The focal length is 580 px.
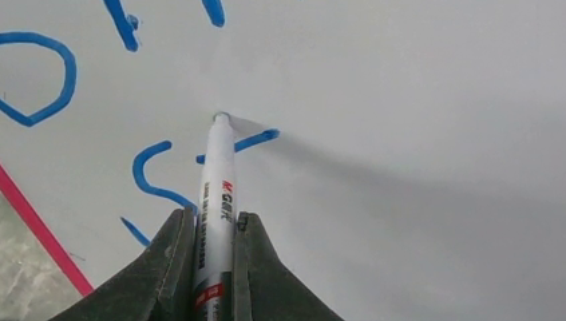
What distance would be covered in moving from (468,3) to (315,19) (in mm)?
44

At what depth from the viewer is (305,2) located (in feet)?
0.541

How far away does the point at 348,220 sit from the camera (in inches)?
8.44

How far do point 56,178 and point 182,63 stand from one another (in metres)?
0.064

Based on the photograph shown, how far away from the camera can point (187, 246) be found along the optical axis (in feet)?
0.361

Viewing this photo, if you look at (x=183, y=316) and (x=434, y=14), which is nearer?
(x=183, y=316)

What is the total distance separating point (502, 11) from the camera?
17.0 cm

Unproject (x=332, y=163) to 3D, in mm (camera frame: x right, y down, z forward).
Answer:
(16, 1, 198)

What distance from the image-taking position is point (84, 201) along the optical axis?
0.202 meters

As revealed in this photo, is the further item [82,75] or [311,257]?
[311,257]

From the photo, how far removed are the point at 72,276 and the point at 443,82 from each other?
0.509ft

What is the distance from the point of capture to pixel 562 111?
0.635ft

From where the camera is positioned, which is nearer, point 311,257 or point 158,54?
point 158,54

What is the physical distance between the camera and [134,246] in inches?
8.55

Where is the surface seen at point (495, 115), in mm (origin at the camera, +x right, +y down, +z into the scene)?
(68, -15, 192)

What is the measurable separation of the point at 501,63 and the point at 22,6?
14.3 cm

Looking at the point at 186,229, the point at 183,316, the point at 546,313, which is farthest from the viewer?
the point at 546,313

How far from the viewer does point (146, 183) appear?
200mm

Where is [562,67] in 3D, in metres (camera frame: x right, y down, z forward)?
(0.085, -0.029, 0.184)

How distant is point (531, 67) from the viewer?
0.182 m

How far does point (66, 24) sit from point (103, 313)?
0.372ft

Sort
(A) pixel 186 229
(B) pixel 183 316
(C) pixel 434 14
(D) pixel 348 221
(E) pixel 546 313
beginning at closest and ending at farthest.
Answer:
1. (B) pixel 183 316
2. (A) pixel 186 229
3. (C) pixel 434 14
4. (D) pixel 348 221
5. (E) pixel 546 313

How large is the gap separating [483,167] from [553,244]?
0.169 ft
